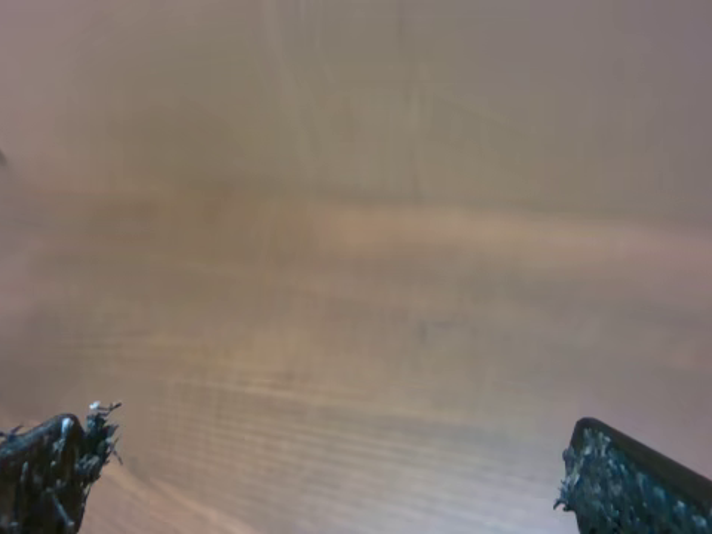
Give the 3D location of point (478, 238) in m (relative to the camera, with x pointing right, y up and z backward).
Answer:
(0.127, 0.030, -0.507)

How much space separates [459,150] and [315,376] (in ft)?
0.890

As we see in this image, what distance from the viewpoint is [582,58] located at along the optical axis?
0.402 metres

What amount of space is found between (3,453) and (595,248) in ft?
1.605

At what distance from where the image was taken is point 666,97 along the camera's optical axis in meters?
0.397

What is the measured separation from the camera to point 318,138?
56.0 cm

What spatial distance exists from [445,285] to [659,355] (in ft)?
0.588

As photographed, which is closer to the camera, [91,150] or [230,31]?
[230,31]

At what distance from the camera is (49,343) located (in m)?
0.510

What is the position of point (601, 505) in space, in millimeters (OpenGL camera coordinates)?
(43, -42, -86)

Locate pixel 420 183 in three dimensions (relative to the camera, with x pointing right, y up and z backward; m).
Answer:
(0.072, 0.095, -0.547)

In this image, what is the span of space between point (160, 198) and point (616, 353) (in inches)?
23.59

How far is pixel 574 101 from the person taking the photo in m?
0.427

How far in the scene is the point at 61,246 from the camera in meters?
0.646

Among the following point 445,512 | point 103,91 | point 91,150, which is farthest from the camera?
point 91,150

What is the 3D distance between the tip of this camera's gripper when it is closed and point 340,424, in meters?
0.300

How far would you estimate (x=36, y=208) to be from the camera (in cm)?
74.5

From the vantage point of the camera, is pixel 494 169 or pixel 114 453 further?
pixel 494 169

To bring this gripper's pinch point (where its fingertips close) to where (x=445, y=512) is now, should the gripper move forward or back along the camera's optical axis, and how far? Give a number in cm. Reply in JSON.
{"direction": "forward", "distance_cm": 22.8}

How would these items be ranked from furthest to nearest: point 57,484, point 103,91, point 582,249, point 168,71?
1. point 103,91
2. point 168,71
3. point 582,249
4. point 57,484

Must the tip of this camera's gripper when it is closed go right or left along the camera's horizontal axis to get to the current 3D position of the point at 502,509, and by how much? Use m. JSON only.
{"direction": "right", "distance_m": 0.100}

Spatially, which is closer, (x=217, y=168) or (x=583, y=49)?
(x=583, y=49)

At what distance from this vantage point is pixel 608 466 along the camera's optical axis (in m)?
0.083

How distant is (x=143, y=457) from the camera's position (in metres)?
0.390

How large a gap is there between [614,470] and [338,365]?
13.79 inches

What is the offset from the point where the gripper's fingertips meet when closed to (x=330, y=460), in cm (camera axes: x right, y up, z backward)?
(-1.6, -11.2, -26.8)

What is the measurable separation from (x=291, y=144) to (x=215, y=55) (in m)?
0.130
